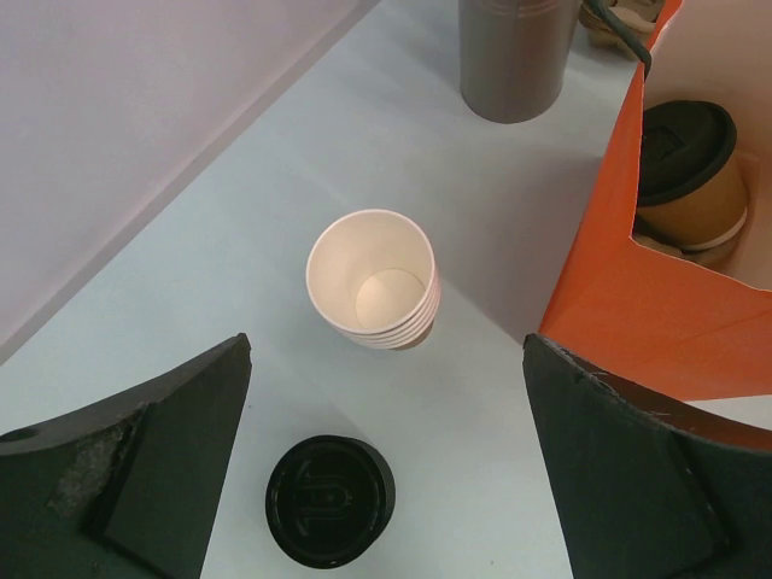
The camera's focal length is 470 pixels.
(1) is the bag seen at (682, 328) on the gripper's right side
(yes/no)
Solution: yes
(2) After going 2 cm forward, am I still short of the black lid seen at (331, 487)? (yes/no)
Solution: yes
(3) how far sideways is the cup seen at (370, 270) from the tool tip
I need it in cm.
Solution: left by 1.4 cm
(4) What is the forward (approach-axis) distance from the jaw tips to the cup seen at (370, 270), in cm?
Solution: 18.6 cm
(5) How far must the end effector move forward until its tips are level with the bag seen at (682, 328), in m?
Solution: 0.045 m
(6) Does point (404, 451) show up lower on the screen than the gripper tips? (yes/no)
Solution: yes
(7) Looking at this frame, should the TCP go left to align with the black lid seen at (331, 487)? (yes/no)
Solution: yes
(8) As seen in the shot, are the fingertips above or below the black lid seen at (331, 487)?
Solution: above
